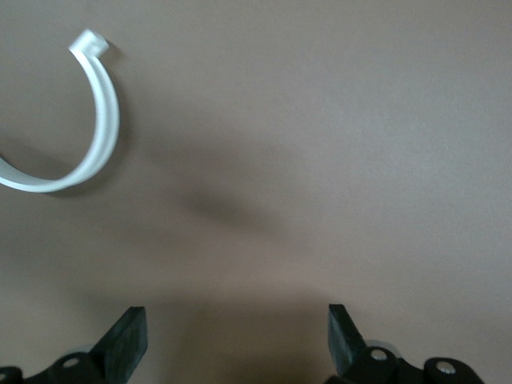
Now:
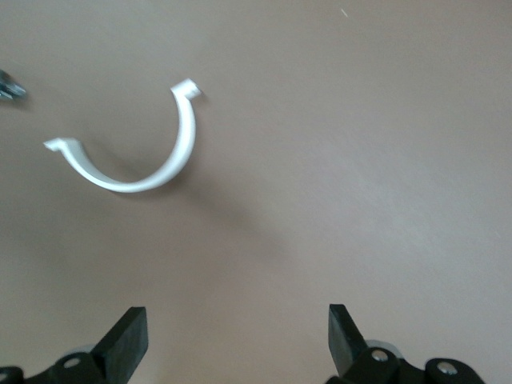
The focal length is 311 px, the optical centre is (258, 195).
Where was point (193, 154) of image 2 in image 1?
[122, 128]
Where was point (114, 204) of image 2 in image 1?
[53, 207]
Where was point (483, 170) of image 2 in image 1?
[499, 59]
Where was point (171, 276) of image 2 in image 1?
[141, 274]
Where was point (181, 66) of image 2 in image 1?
[75, 16]
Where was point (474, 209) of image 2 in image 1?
[492, 116]
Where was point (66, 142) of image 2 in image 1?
out of view
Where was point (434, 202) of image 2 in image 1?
[437, 119]
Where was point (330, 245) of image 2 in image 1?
[315, 200]
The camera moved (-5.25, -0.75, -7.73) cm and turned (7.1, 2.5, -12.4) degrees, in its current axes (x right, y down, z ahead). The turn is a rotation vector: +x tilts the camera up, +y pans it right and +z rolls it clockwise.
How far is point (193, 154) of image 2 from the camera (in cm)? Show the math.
Same point in image 1: (122, 128)
Lens distortion: small
Corrected for the turn = (122, 128) rotated by (-7.1, -2.5, 12.4) degrees = (123, 138)
Parallax in x = 123 - 193 = -70 px
Pixels from centre = 123 - 258 = -135 px
Depth = (focal length * move right - pixels from centre * move ahead) / parallax = (311 * (-5.25) - (-135) * (-7.73)) / (-70) = (-1632.75 - 1043.55) / (-70) = -2676.3 / (-70) = 38.2 cm
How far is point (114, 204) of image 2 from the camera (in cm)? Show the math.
Same point in image 1: (53, 207)
Lens distortion: small
Corrected for the turn = (53, 207) rotated by (-7.1, -2.5, 12.4) degrees = (30, 199)
Parallax in x = 30 - 114 = -84 px
Pixels from centre = 30 - 258 = -228 px
Depth = (focal length * move right - pixels from centre * move ahead) / parallax = (311 * (-5.25) - (-228) * (-7.73)) / (-84) = (-1632.75 - 1762.44) / (-84) = -3395.19 / (-84) = 40.4 cm
